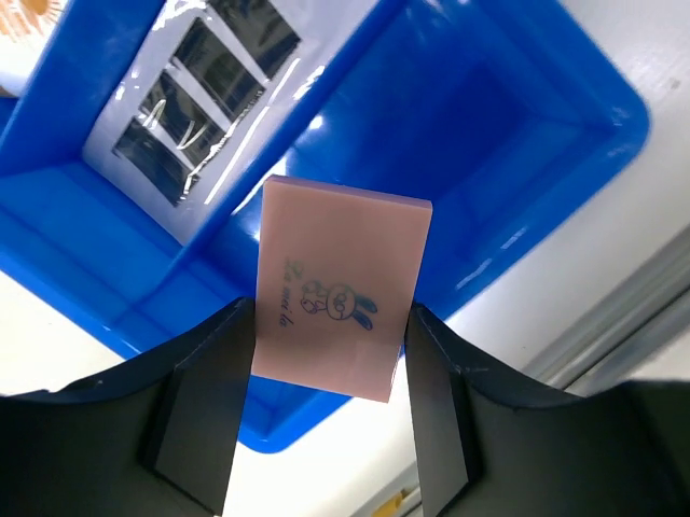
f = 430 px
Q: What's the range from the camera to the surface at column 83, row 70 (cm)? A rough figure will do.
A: 18cm
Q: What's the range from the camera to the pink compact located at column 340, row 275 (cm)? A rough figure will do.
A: 13cm
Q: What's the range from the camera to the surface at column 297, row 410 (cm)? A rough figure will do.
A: 18cm
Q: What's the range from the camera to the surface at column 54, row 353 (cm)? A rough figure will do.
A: 29cm
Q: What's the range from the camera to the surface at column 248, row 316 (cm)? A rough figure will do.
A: 14cm
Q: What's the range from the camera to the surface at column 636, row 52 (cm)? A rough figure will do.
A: 19cm
